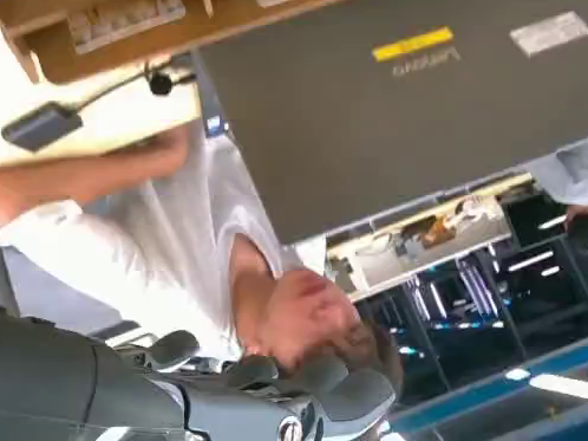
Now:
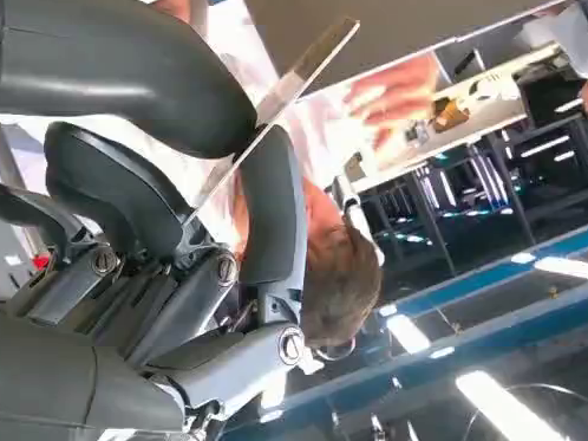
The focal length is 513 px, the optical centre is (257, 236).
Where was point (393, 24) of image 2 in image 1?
[383, 176]
